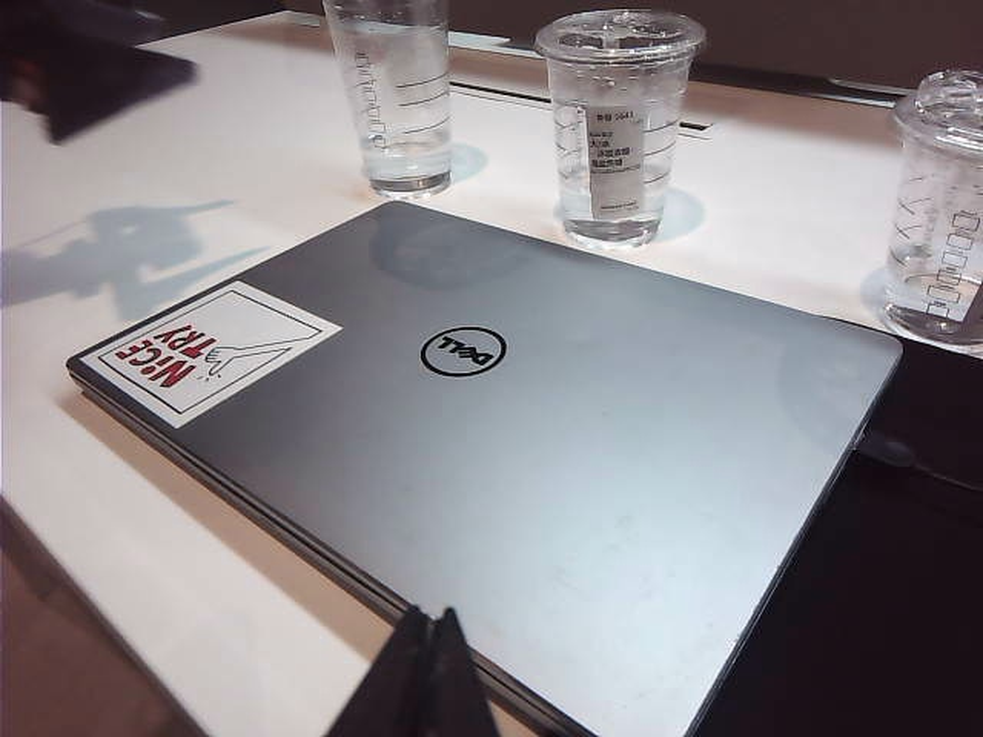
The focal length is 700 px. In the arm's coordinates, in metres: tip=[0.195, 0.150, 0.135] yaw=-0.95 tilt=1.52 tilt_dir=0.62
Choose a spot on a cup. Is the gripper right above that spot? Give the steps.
Cup: pixel (390, 42)
Going straight down, the gripper lands: below the picture
Offset right in the picture ≈ -0.070 m
Offset up in the picture ≈ 0.435 m
Picture right, in the arm's axes = (cos(yaw), sin(yaw)) = (cos(-0.95), sin(-0.95)) = (0.582, -0.813)
Picture up, in the arm's axes = (-sin(yaw), cos(yaw)) = (0.813, 0.582)
Move = offset right × picture right + offset up × picture up = -0.070 × (0.582, -0.813) + 0.435 × (0.813, 0.582) = (0.313, 0.310) m
New position = tip + move = (0.195, 0.150) + (0.313, 0.310) = (0.508, 0.460) m
Length of the move = √(0.313² + 0.310²) = 0.441 m
Lined up (within 0.02 m)? 0.441 ≥ 0.02, so no
